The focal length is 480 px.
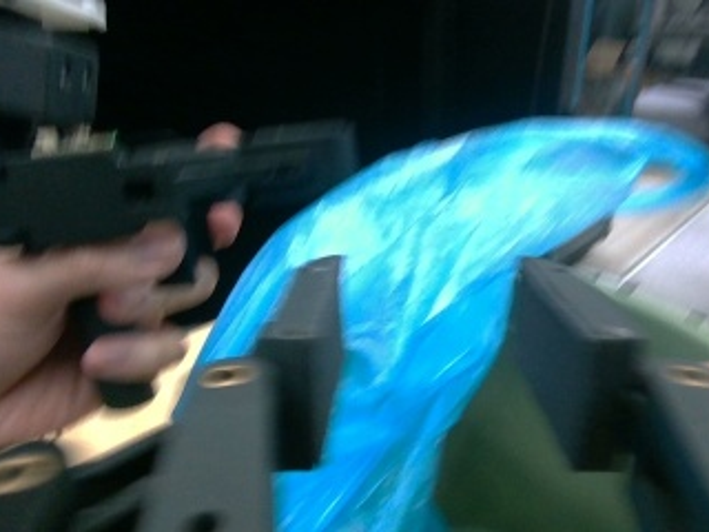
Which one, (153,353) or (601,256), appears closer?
(153,353)

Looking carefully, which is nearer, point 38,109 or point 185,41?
point 38,109

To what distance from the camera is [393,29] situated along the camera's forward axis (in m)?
1.389

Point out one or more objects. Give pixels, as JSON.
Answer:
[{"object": "bag", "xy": [422, 222]}, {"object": "bin", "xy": [499, 444]}]

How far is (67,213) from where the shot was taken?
0.159 m

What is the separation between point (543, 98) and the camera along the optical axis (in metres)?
1.332

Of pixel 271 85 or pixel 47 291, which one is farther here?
pixel 271 85

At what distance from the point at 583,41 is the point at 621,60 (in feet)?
1.069

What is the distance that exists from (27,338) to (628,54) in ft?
6.293

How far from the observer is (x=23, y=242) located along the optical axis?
166 mm

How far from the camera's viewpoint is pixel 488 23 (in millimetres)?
1318

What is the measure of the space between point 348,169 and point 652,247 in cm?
229.7

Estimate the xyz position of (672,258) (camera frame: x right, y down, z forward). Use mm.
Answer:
(1367, -33, 1960)

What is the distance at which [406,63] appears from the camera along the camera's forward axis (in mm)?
1460

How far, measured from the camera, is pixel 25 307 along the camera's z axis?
0.574ft

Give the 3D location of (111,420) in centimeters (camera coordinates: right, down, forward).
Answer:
(-22.1, 14.1, 45.6)

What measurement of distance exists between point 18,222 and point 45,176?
0.019m

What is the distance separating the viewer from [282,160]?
0.610 feet
